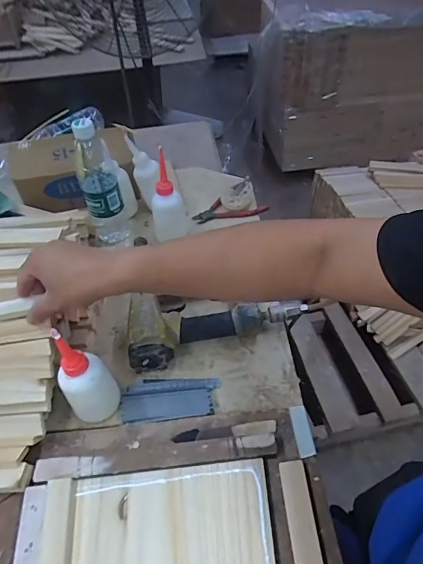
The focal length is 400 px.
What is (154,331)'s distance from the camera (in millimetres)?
552

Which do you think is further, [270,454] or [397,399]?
[397,399]

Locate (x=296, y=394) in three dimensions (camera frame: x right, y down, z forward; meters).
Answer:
(0.115, 0.152, 0.544)

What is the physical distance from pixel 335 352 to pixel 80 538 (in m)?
1.011

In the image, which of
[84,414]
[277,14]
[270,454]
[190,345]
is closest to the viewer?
[270,454]

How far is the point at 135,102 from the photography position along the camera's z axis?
144.8cm

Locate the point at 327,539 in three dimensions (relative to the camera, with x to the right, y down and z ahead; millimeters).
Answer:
(121, 268, 422)

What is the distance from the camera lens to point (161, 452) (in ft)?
1.574

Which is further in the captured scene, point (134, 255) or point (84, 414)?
point (84, 414)

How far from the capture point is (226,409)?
0.536m

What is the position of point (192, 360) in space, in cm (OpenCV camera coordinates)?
(-2.7, 11.4, 59.2)

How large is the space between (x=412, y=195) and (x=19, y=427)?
1261mm

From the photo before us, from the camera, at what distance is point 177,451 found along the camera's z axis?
47.9 centimetres

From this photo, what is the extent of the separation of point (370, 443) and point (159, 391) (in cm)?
88.0

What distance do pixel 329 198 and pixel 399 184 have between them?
0.224 m

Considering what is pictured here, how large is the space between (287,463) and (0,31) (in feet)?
5.784

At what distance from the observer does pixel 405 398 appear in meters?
1.167

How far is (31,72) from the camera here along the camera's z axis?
4.766ft

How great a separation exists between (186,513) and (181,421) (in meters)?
0.109

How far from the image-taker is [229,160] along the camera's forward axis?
2.347m

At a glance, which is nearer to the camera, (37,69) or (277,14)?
(37,69)

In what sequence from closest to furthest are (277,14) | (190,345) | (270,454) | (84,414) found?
(270,454)
(84,414)
(190,345)
(277,14)

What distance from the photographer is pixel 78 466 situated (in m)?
0.477
